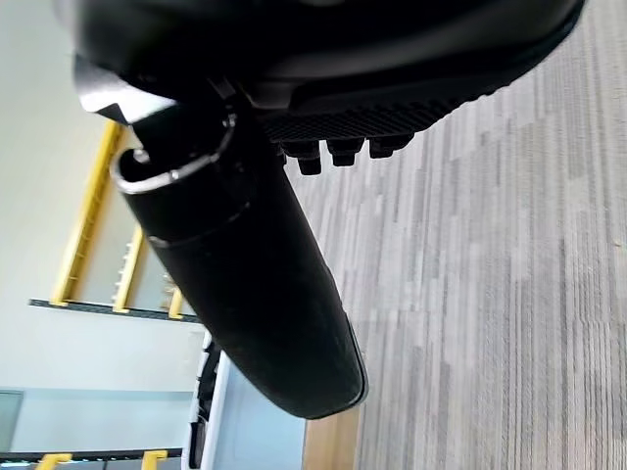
Who's closer to the camera, pixel [475, 311] or pixel [303, 122]?
Pixel [303, 122].
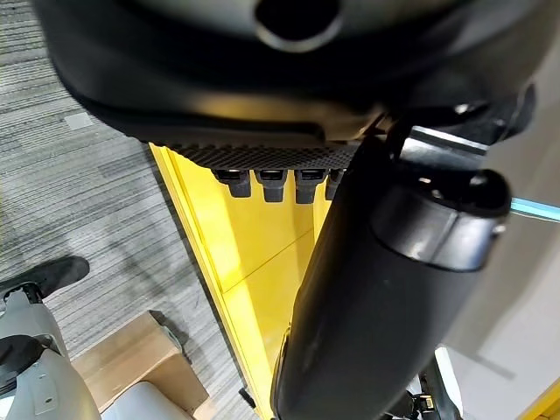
Who's closer to the camera, pixel [311, 374] or pixel [38, 121]?
Pixel [311, 374].
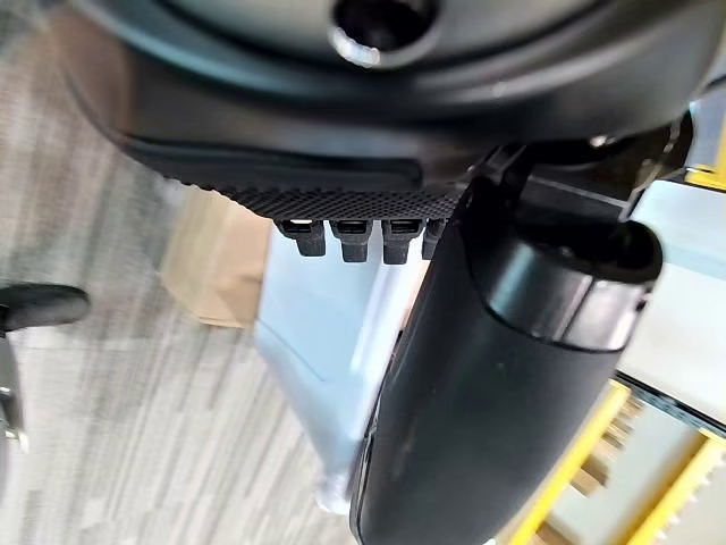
Who's closer to the camera, pixel [248, 248] or pixel [272, 397]?
Pixel [248, 248].
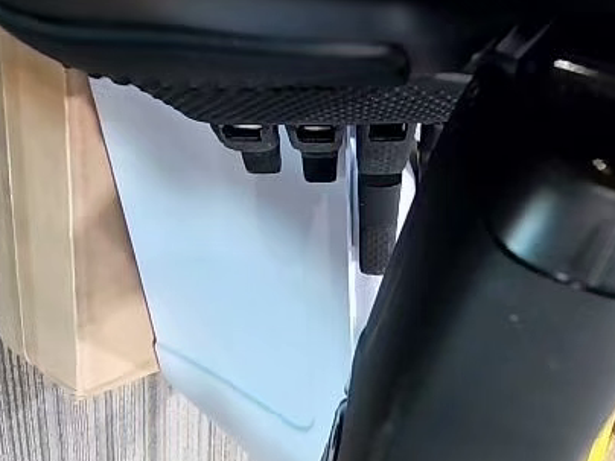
Who's closer to the camera, pixel [197, 221] or pixel [547, 332]?
Pixel [547, 332].
